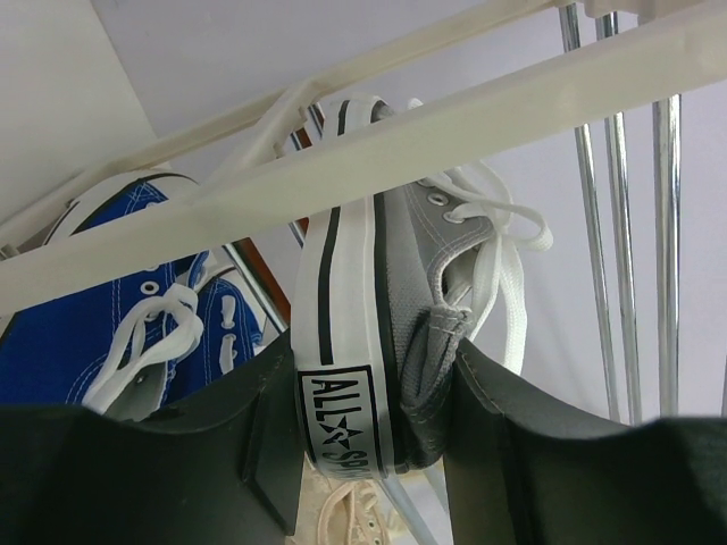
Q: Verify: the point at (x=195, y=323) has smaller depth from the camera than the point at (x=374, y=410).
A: No.
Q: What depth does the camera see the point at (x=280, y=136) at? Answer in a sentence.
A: I'd estimate 19.5 centimetres.
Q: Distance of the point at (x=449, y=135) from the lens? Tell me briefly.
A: Estimated at 12.1 centimetres.
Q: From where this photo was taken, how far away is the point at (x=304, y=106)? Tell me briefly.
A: Somewhere near 24.5 centimetres.
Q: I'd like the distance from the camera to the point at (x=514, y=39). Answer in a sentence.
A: I'd say 36.0 centimetres.
